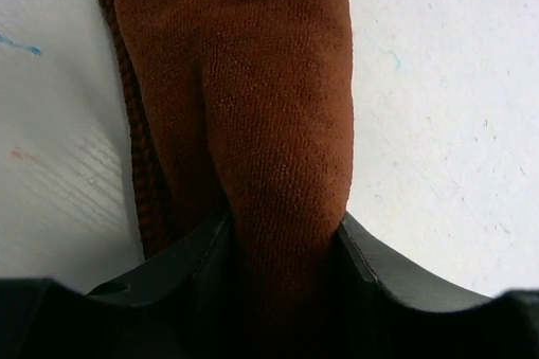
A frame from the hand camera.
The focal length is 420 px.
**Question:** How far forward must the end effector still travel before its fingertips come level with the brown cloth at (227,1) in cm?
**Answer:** 4.4

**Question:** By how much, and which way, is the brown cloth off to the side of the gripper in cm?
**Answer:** 1.8 to the left

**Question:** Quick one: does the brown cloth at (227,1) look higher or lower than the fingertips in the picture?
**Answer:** higher

